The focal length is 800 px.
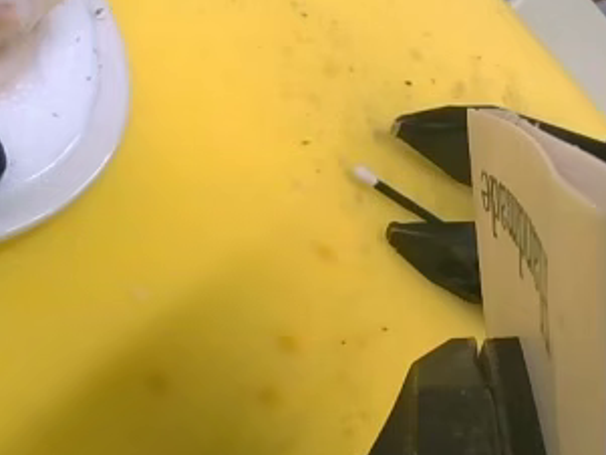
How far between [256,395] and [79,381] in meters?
0.034

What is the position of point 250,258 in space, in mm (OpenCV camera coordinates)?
(-11, 7, 178)

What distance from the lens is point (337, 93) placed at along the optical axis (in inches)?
9.56

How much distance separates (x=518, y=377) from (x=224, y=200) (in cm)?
11.8

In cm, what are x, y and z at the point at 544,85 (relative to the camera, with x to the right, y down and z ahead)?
(11.1, -6.5, 36.2)

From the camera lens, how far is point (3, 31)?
13.5 cm

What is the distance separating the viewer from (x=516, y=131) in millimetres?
80

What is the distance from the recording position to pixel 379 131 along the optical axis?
0.244 meters

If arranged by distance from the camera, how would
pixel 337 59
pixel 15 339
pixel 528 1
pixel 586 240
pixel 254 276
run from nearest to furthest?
pixel 586 240
pixel 15 339
pixel 254 276
pixel 337 59
pixel 528 1

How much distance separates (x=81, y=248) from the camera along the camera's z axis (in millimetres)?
155

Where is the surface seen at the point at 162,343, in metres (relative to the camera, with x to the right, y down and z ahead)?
(-0.025, 0.022, 0.151)

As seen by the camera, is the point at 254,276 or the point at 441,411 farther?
the point at 254,276

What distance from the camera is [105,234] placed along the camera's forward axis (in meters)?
0.160

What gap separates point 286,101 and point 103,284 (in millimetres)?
91

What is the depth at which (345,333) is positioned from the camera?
181 mm

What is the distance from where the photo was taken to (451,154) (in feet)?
0.817

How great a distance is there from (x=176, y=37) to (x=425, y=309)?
9.3cm

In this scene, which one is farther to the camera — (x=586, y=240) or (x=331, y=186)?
(x=331, y=186)

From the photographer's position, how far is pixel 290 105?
8.86 inches

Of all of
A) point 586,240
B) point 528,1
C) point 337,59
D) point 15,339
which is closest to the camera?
point 586,240

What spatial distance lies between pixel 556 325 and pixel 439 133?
0.617 feet
